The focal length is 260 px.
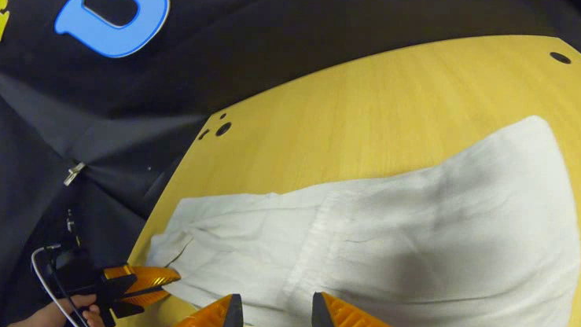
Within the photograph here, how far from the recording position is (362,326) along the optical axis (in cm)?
9.3

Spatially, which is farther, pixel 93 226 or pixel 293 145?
pixel 93 226

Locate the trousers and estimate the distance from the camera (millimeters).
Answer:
(435, 240), 196 millimeters

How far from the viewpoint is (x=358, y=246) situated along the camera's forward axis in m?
0.242

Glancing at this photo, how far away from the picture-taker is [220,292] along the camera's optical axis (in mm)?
292

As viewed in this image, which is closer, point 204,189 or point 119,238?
point 204,189

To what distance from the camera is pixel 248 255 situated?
1.072 ft

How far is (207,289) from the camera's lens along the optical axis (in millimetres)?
308

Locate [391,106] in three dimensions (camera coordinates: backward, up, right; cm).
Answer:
(-42.2, 12.0, 18.3)

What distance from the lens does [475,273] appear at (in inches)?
6.04

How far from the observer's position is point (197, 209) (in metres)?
0.506

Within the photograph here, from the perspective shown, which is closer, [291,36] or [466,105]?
[466,105]

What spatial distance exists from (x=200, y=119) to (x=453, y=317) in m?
0.904

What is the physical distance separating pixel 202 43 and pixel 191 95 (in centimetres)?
22.7

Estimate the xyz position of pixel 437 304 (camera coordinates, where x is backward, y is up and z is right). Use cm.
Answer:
(-15.6, -13.0, 13.0)

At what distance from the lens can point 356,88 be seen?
51.7cm

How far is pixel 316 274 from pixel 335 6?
0.542m

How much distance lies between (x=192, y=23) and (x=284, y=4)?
0.688ft
